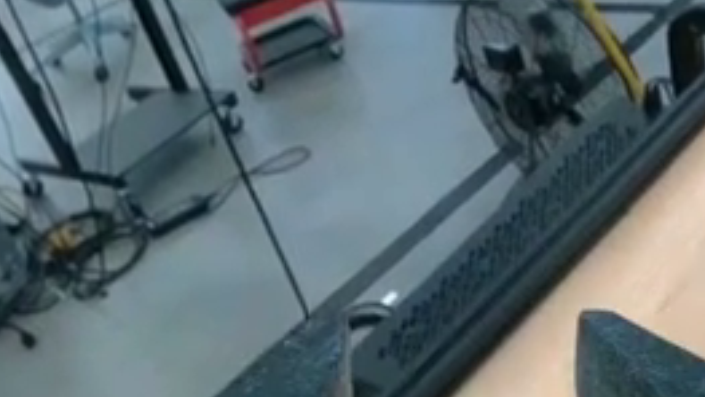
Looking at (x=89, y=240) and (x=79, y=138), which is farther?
(x=79, y=138)

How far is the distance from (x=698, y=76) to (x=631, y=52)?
213.3 cm

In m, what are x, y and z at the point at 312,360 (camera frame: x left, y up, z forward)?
(0.004, -0.017, 0.091)

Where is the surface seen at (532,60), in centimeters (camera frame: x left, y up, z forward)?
(-37.5, 28.8, 179.9)

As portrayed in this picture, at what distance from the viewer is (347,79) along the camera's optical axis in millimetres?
3187

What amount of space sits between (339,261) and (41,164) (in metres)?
1.347

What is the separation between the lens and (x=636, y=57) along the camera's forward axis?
8.663 feet

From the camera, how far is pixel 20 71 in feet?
8.926

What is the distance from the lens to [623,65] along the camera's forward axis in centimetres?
129.3

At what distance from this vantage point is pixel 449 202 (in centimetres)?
225.7

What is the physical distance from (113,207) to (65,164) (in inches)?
8.54

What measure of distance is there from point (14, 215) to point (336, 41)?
135.7cm

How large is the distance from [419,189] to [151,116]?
46.99 inches

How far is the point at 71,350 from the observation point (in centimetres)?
223.2

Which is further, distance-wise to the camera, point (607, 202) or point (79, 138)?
point (79, 138)

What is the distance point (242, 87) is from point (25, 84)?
2.971 ft

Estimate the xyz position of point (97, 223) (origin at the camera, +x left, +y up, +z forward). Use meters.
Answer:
(0.794, -0.078, 2.736)

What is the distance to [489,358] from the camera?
1.525ft

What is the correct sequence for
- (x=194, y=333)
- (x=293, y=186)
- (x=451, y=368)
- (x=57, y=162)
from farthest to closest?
1. (x=57, y=162)
2. (x=293, y=186)
3. (x=194, y=333)
4. (x=451, y=368)

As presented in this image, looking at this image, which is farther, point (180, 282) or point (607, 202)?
point (180, 282)

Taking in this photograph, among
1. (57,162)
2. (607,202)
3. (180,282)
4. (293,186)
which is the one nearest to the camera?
(607,202)

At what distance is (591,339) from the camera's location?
0.100 metres

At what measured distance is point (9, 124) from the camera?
336.3 cm
